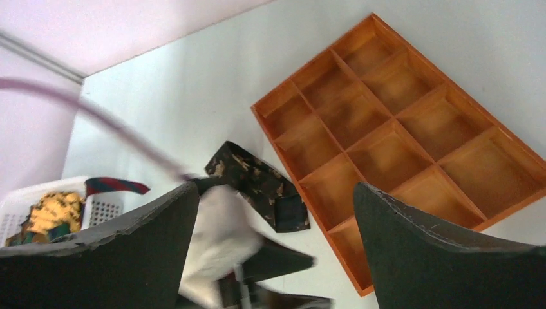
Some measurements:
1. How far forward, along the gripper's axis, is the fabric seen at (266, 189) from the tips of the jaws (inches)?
The along-axis distance from the fingertips to the fabric seen at (266, 189) works out to 6.9 in.
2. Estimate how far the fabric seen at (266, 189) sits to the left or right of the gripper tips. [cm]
In the left-right direction, the fabric seen at (266, 189) is displaced from the claw by 1.5 cm left.
